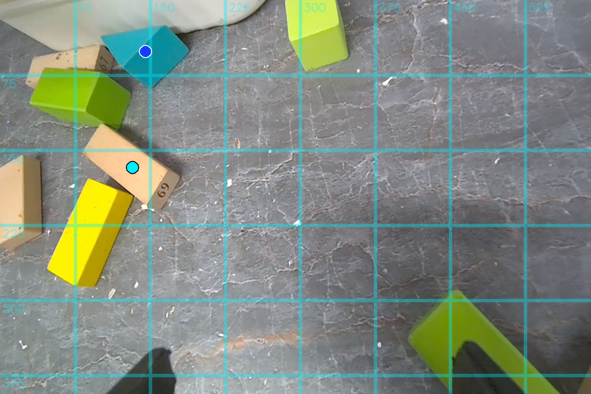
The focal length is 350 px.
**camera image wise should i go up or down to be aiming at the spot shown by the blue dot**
up

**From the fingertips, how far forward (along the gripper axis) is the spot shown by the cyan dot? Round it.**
approximately 14 cm

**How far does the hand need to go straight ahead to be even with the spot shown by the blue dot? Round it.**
approximately 19 cm

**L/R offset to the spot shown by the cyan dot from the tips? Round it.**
12 cm to the left

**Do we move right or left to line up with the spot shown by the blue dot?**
left

